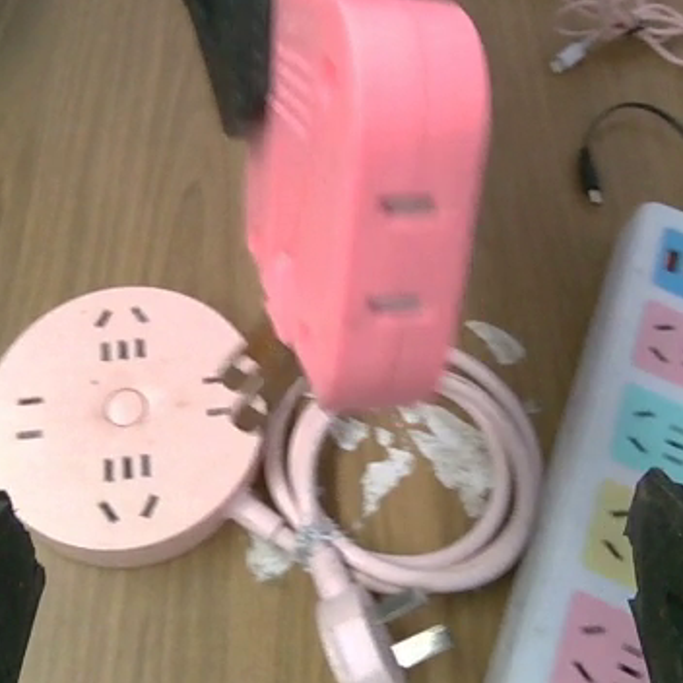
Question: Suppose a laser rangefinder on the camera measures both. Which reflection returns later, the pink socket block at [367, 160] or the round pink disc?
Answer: the round pink disc

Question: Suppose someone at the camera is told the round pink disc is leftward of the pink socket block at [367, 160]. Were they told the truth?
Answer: yes

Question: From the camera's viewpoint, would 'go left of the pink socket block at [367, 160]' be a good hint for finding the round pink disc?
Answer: yes

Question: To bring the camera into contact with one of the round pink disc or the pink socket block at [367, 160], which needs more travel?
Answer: the round pink disc

